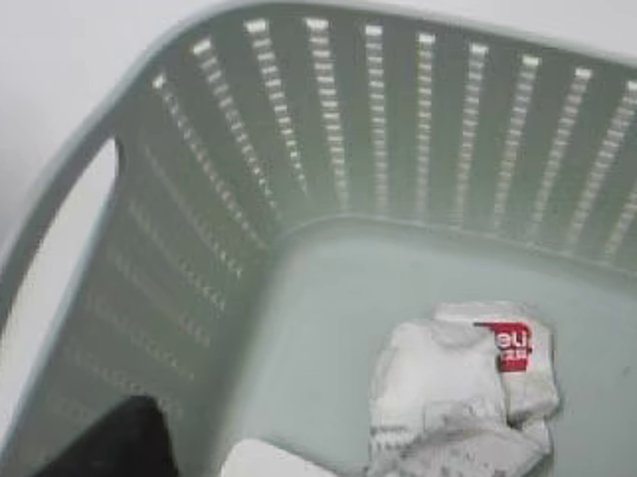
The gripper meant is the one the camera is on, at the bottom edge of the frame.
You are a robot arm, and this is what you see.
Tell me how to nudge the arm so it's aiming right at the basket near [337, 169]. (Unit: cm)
Left by 1.8 centimeters and up by 0.1 centimeters.
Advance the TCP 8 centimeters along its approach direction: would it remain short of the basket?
Yep.
